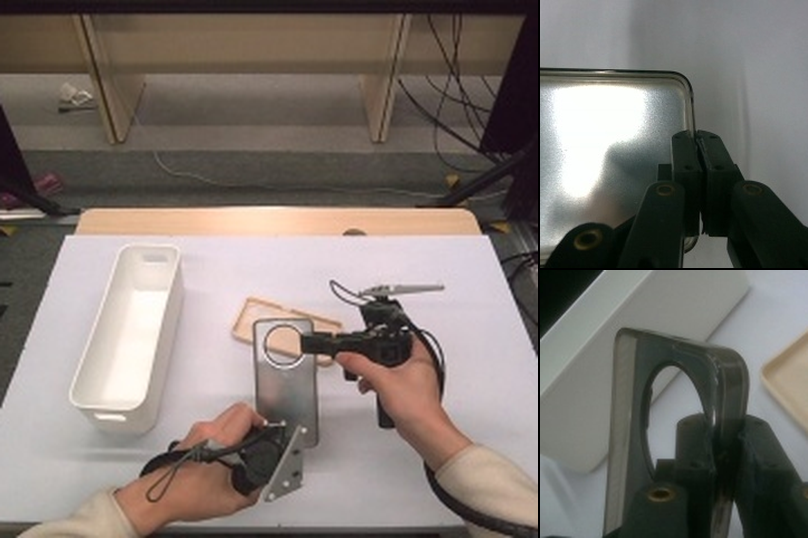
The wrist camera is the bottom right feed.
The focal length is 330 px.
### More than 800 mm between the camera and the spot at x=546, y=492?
No

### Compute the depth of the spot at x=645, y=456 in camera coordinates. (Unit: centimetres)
14.6 cm

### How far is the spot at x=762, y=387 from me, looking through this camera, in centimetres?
26.2 cm

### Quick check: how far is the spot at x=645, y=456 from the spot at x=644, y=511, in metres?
0.081 m

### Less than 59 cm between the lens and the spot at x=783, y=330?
Yes

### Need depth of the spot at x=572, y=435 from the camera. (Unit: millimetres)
291 mm

